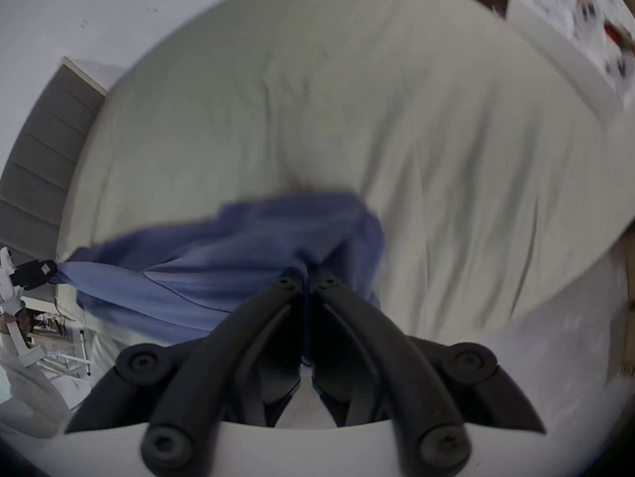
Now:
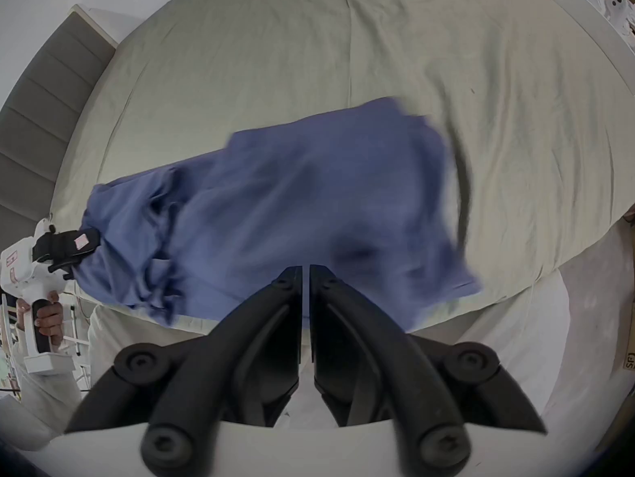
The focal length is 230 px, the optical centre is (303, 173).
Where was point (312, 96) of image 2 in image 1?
[219, 190]
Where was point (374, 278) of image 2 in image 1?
hidden
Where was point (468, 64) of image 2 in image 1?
[349, 150]
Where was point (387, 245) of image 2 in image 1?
hidden
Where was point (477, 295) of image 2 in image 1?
hidden
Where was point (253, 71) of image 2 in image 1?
[187, 159]
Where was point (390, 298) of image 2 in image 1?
hidden
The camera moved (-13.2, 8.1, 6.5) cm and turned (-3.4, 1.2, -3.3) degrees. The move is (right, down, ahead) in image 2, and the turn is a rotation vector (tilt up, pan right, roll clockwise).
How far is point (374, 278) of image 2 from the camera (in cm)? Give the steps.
Match in image 1: hidden, so can't triangulate
Depth ≈ 13.7 cm
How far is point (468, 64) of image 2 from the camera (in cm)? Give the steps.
Match in image 1: (349, 150)
Lens distortion: too large to triangulate
Depth ≈ 19.1 cm
